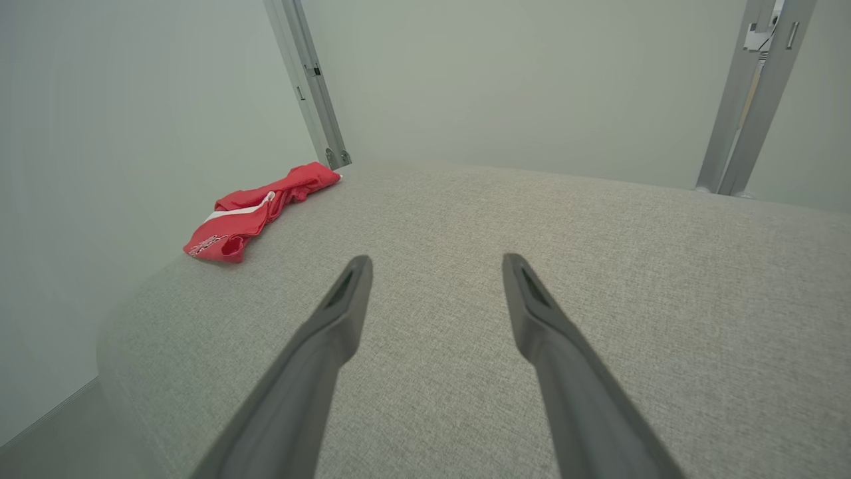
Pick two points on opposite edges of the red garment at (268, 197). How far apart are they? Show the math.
Real size ≈ 20.5 cm
Opposite edges: (197, 257), (310, 163)
Size in pixels = √((310 - 197)² + (257 - 163)²) = 147 px
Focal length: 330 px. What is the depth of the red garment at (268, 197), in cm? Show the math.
Distance = focal length × real size / size in pixels = 330 × 20.5 / 147 = 46.0 cm
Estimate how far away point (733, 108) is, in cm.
50.9
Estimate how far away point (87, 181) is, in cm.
58.7
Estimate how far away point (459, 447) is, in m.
0.18
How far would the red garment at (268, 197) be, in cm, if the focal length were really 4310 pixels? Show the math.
Distance = focal length × real size / size in pixels = 4310 × 20.5 / 147 = 601.1 cm
